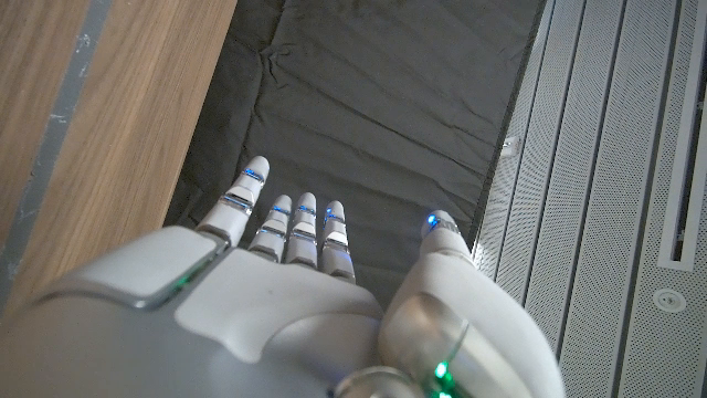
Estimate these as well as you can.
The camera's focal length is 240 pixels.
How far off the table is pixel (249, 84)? It's 4.3 centimeters up.
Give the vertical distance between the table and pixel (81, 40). It's 0.0 centimeters up.
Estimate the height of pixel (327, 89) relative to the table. It's 21.1 centimeters up.
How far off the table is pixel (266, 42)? Its height is 4.9 centimeters.
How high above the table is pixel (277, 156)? It's 14.3 centimeters up.
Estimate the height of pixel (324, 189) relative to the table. It's 27.7 centimeters up.
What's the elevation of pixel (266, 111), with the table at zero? Its height is 9.2 centimeters.
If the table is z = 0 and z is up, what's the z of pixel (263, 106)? It's 8.3 centimeters up.
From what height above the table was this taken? The camera is at 18.2 centimeters.
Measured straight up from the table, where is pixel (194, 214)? Its height is 1.9 centimeters.
